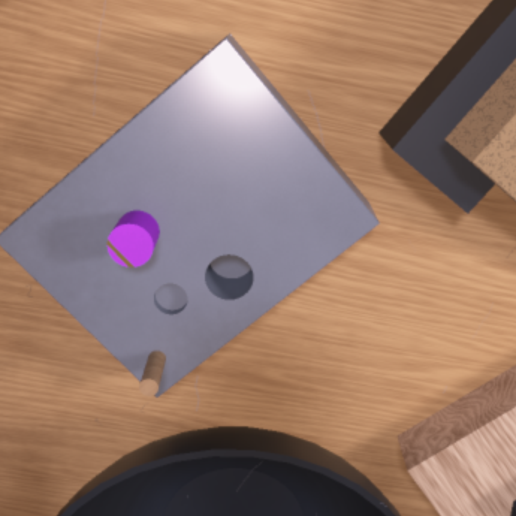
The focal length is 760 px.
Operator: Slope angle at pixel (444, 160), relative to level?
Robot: 0 deg
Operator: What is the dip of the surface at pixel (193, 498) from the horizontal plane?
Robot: 0 deg
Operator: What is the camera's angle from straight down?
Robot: 19 deg
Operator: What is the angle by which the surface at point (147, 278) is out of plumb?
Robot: 90 deg
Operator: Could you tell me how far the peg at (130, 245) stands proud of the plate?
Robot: 1.8 cm
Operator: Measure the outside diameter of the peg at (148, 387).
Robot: 0.7 cm
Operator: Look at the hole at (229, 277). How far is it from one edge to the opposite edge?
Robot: 1.9 cm
